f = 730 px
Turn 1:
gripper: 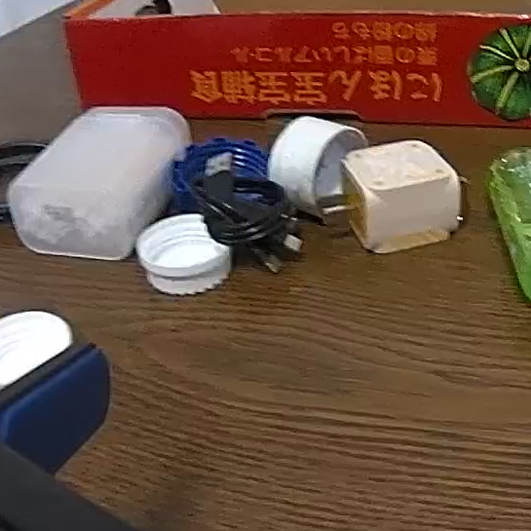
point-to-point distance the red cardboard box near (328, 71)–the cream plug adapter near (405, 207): 14.2 centimetres
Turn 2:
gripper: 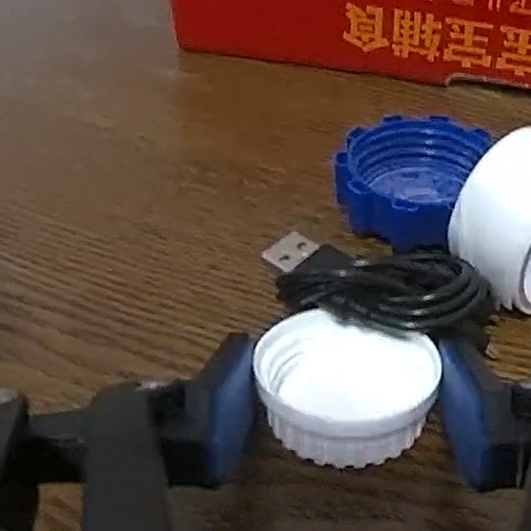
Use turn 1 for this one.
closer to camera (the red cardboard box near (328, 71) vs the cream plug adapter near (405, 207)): The cream plug adapter
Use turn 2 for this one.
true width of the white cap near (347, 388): 3.2 centimetres
